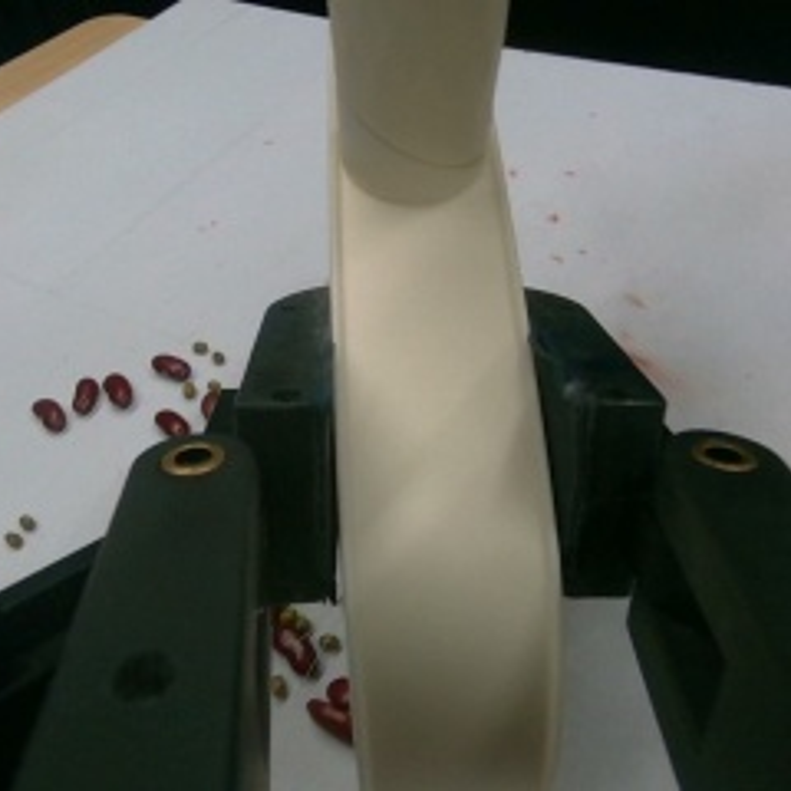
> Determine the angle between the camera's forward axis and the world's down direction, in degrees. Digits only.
42
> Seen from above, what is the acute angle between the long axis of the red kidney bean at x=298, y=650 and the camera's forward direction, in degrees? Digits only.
44
